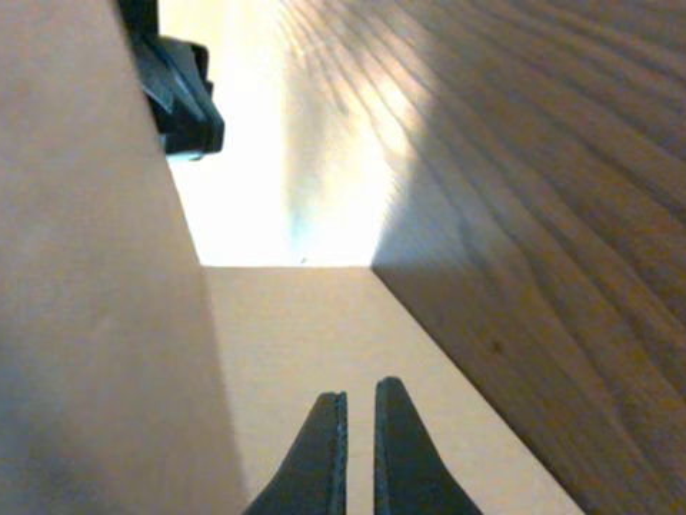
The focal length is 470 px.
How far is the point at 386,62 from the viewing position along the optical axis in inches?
9.49

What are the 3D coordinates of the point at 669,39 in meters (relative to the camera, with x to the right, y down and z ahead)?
(0.079, -0.052, 0.110)

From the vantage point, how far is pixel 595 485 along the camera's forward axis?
133 mm

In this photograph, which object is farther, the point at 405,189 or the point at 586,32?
the point at 405,189

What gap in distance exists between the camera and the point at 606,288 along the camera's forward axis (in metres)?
0.129

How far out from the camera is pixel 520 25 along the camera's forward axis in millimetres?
153

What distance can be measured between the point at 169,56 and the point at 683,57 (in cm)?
22.0

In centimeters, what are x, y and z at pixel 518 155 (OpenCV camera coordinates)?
(6.0, -3.5, 15.8)

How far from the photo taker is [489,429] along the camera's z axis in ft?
0.544

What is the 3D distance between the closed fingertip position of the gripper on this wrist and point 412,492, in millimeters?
38

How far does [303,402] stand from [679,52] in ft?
0.498

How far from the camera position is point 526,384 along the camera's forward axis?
157 millimetres

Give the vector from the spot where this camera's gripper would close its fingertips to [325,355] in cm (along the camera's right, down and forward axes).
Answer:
(-0.8, 0.7, 10.2)

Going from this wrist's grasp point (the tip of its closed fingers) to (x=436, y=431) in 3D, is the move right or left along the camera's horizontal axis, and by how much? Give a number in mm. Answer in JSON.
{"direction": "right", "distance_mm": 34}

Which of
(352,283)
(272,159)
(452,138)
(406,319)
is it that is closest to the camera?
(452,138)

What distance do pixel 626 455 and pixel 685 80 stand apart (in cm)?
9.7

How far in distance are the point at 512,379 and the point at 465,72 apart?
0.118 meters

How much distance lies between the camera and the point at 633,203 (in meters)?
0.120

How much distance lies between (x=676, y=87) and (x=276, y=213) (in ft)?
1.239

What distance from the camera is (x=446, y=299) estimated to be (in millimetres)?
199

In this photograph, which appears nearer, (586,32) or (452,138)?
(586,32)

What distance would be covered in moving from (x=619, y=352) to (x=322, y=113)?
0.260 metres

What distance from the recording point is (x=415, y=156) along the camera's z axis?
8.61 inches

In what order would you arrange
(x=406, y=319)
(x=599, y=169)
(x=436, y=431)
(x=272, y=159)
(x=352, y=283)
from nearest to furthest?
(x=599, y=169)
(x=436, y=431)
(x=406, y=319)
(x=352, y=283)
(x=272, y=159)

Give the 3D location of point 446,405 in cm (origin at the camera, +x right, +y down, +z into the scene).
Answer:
(4.0, 5.7, 17.7)

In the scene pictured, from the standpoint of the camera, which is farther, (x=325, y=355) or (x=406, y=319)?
(x=406, y=319)

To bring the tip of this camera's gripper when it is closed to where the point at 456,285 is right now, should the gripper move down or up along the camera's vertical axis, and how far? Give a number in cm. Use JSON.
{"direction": "up", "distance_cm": 2.3}
